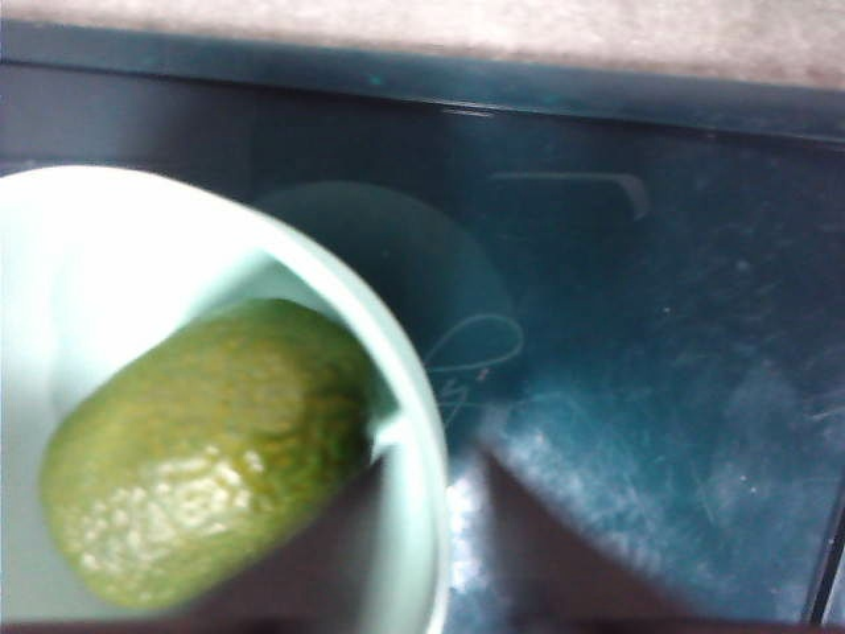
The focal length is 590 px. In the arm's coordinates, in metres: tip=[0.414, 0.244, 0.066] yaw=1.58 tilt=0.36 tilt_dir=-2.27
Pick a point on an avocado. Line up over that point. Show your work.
Avocado: pixel (211, 449)
Where the gripper would land: (437, 458)
Gap right in the image ≈ -0.028 m
Gap up in the image ≈ 0.012 m
Image right, in the arm's axes = (cos(yaw), sin(yaw)) = (cos(1.58), sin(1.58)) = (-0.009, 1.000)
Image up, in the arm's axes = (-sin(yaw), cos(yaw)) = (-1.000, -0.009)
Move = gap right × image right + gap up × image up = -0.028 × (-0.009, 1.000) + 0.012 × (-1.000, -0.009) = (-0.012, -0.028) m
Goal = tip + move = (0.414, 0.244) + (-0.012, -0.028) = (0.402, 0.216) m
Length of the move = √((-0.012)² + (-0.028)²) = 0.030 m
Lined up before the move (within 0.02 m)? 0.030 ≥ 0.02, so no
